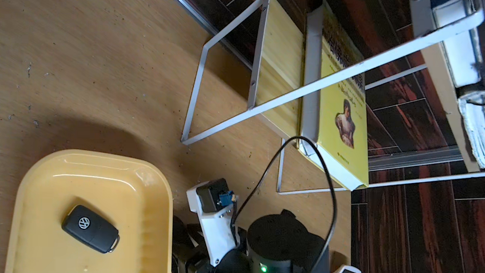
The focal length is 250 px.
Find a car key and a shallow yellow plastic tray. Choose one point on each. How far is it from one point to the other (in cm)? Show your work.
Car key: at (84, 224), depth ≈ 30.7 cm
Shallow yellow plastic tray: at (54, 268), depth ≈ 29.7 cm
Difference across the image ≈ 5.6 cm
Depth difference = 30.7 − 29.7 = 1.0 cm
Straight-line distance = √(difference across the image² + depth difference²) = √(5.6² + 1.0²) = 5.7 cm
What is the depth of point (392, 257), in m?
0.766
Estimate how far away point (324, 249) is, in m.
0.212
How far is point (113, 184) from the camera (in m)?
0.354
